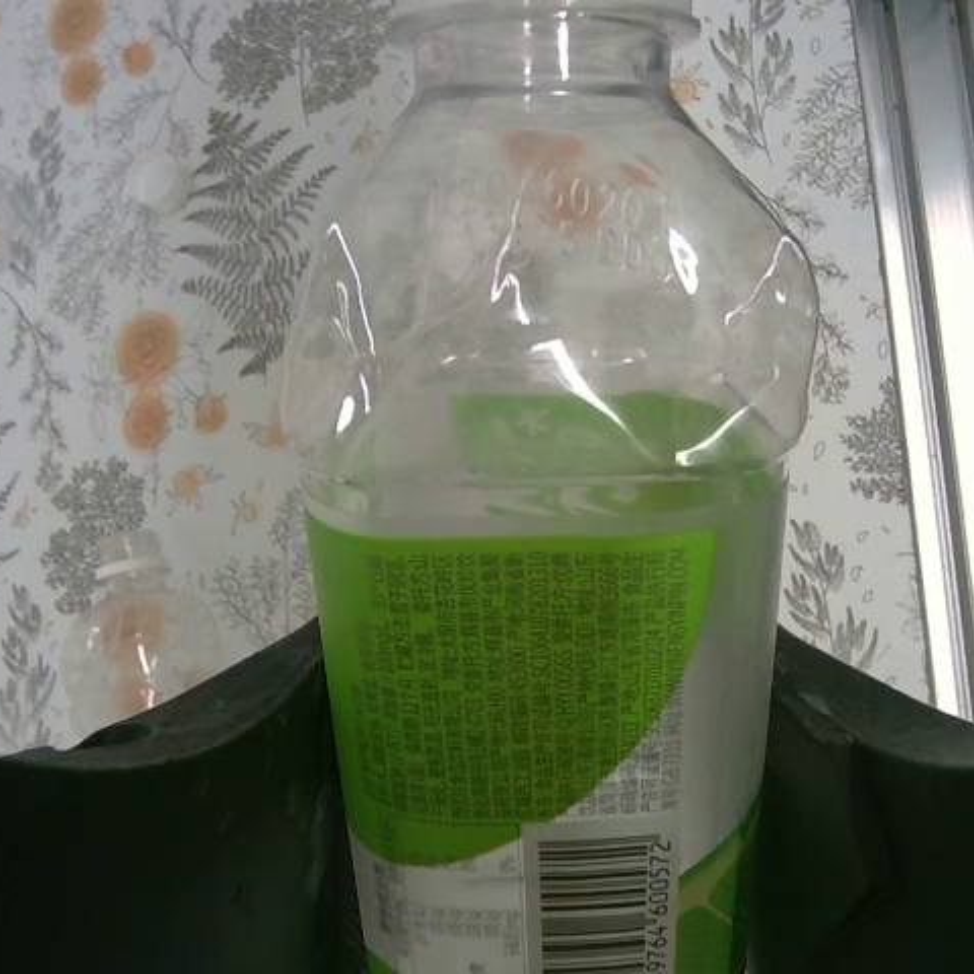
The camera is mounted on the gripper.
How close are the fingertips to the barcode seen at (601, 887), distance-wise? No need to be exact.
7 cm.
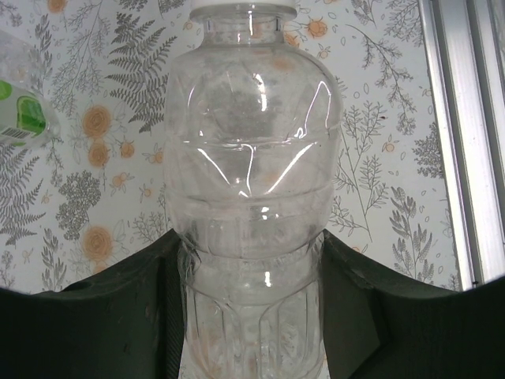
How close are the fingertips to the bottle seen at (28, 121), distance-wise? No need to be exact.
33 cm.
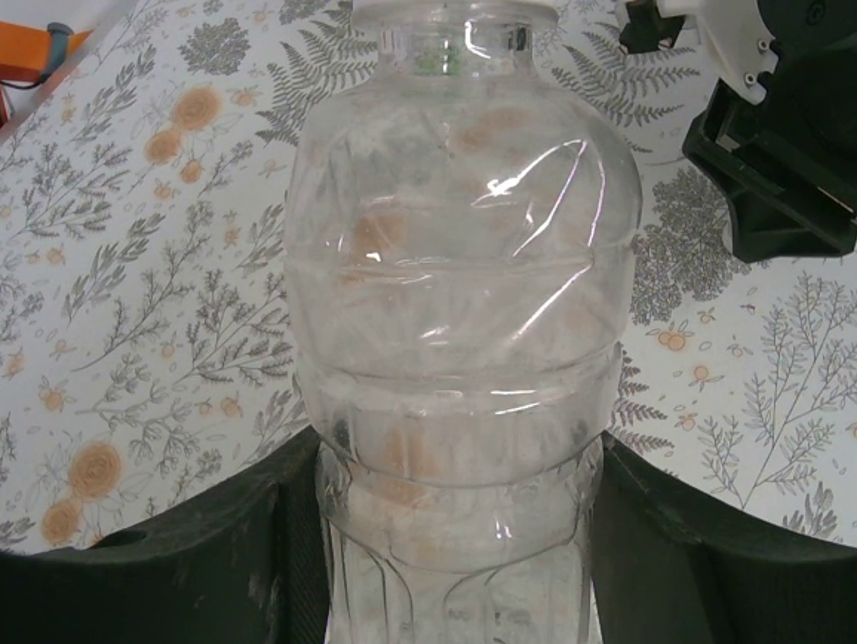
How close are the fingertips to the bottle, distance-wise? No need to be exact.
7 cm.
